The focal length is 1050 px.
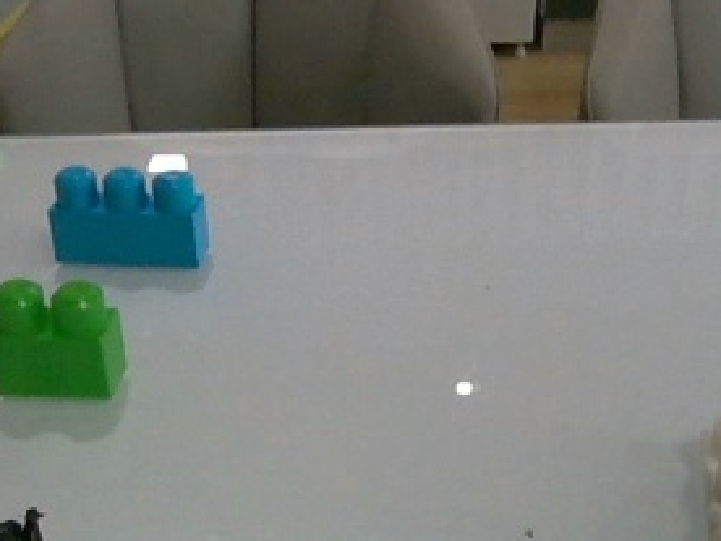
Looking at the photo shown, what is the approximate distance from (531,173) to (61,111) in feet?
1.54

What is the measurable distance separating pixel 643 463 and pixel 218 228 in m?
0.36

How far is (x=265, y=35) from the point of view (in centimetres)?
107.4

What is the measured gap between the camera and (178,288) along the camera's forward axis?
0.66 m

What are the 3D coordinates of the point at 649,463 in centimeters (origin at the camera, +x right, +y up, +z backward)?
(13.8, -9.2, -49.8)

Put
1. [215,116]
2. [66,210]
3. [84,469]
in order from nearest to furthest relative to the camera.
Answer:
1. [84,469]
2. [66,210]
3. [215,116]

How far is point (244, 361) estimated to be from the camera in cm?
58.2

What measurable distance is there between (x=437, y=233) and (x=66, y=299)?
0.28 metres

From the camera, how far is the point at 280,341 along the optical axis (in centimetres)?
60.2

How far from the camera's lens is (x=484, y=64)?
98.2cm

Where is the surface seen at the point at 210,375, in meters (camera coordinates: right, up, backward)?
(-0.083, -0.057, -0.572)

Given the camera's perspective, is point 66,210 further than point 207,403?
Yes

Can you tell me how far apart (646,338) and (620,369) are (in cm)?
4.1

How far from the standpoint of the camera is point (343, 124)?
42.13 inches

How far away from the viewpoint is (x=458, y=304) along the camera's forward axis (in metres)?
0.64

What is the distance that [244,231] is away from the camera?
2.395 feet

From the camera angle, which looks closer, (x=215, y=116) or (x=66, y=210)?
(x=66, y=210)

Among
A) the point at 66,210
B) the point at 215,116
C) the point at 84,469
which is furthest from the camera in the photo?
the point at 215,116

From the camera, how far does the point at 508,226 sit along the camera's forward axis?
0.74 m

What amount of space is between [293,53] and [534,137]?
29.9cm

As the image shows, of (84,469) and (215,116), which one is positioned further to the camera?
(215,116)

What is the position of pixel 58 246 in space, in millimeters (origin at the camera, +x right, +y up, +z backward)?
(-197, 15, -678)

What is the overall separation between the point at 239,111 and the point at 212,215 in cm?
36.9
